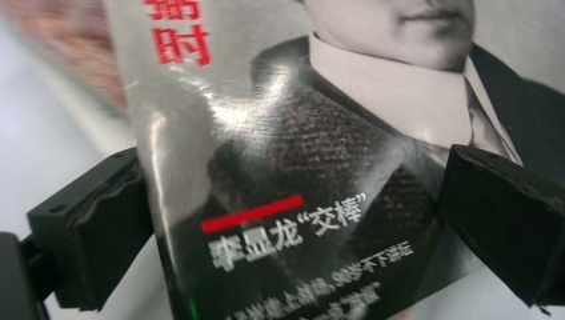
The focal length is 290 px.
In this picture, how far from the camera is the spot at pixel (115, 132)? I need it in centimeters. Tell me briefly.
The depth of the spot at pixel (115, 132) is 10.3 centimeters.
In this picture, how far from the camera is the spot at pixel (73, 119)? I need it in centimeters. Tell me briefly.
The depth of the spot at pixel (73, 119) is 12.1 centimeters.
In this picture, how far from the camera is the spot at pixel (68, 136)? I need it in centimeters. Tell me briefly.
The depth of the spot at pixel (68, 136) is 11.8 centimeters.
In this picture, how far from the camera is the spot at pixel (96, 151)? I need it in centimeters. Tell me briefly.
The depth of the spot at pixel (96, 151) is 11.7 centimeters.
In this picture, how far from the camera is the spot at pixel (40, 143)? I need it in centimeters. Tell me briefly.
The depth of the spot at pixel (40, 143) is 11.6 centimeters.
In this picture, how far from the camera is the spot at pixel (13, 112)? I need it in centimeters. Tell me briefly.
The depth of the spot at pixel (13, 112) is 11.8 centimeters.
